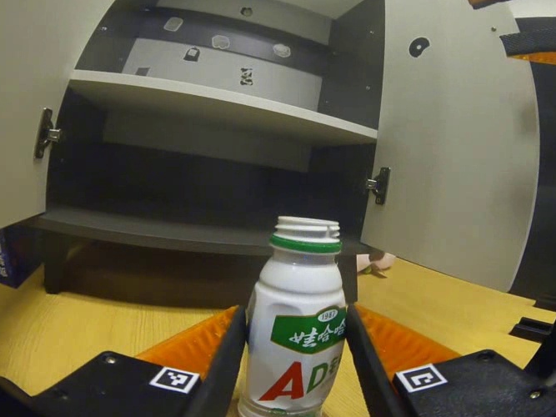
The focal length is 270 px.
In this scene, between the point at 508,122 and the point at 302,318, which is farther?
the point at 508,122

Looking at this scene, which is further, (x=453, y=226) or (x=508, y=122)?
(x=453, y=226)

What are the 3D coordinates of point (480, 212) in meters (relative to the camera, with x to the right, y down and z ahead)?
(0.213, 0.011, 0.223)

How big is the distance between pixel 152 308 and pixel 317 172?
1.441ft

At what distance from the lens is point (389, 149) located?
365mm

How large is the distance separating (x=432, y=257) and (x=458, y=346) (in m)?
0.205

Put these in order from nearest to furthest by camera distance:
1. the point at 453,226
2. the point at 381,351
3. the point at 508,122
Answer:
the point at 381,351 → the point at 508,122 → the point at 453,226

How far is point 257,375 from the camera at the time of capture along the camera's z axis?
0.120 m

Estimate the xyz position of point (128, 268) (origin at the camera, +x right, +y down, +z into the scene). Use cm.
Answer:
(-24.7, 11.8, 38.3)

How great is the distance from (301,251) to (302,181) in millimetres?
528

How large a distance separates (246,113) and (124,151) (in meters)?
0.316

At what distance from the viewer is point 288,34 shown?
1.781 ft

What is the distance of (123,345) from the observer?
21.7cm

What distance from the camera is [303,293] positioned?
0.116 m

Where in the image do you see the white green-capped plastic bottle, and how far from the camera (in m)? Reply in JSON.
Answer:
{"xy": [297, 344], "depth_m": 0.110}

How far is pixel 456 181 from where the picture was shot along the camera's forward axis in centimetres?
25.6

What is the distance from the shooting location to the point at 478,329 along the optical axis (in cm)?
33.6

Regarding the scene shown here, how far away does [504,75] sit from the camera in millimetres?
173
